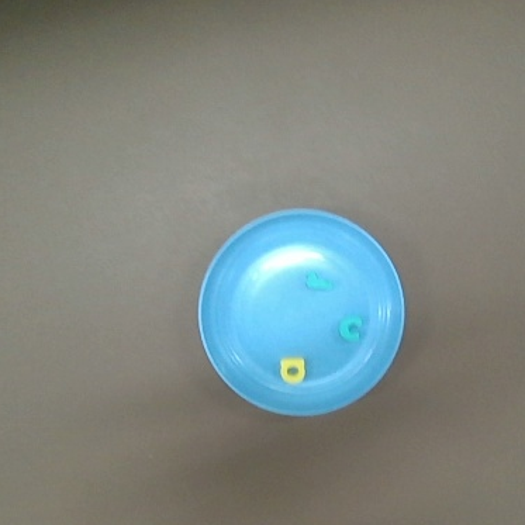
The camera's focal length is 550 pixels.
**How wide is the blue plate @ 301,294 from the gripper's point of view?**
Looks like 0.198 meters.

